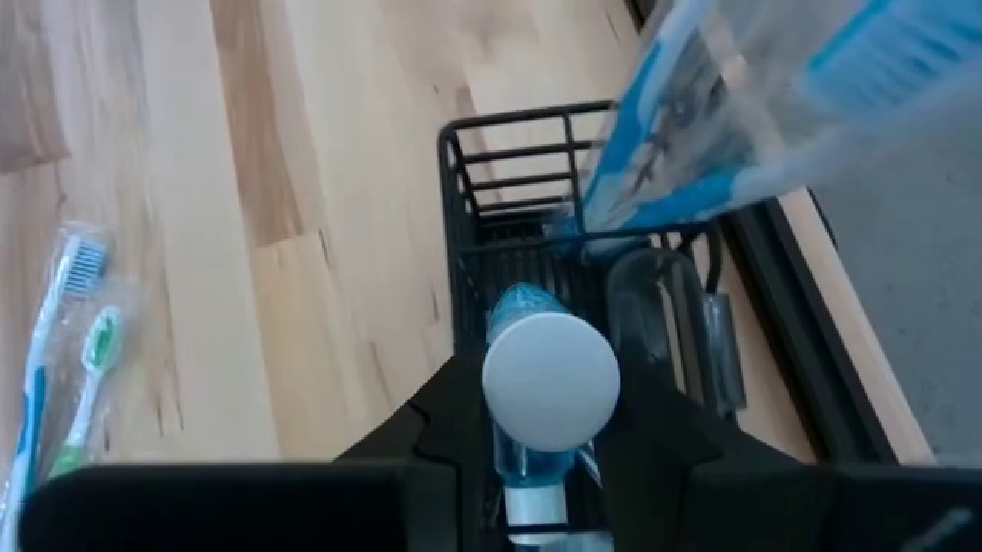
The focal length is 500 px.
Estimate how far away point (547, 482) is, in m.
0.17
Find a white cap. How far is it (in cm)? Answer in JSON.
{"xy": [550, 377], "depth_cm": 7.8}
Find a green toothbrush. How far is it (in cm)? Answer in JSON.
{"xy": [103, 339], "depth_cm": 23.6}
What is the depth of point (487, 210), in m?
0.24
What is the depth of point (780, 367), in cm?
21.7
